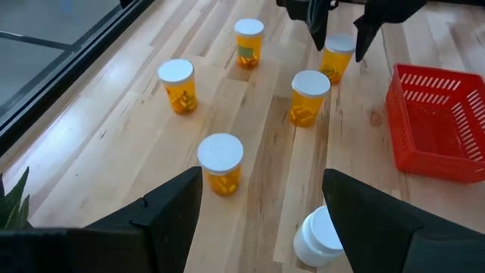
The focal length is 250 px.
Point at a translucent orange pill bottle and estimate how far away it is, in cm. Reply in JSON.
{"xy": [311, 83], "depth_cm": 29.9}
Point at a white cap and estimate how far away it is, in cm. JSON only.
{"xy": [220, 152], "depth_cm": 24.0}
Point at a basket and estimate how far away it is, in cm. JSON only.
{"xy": [435, 98], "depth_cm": 35.2}
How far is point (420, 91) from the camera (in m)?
0.351
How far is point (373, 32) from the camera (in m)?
0.312
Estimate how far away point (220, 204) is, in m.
0.277
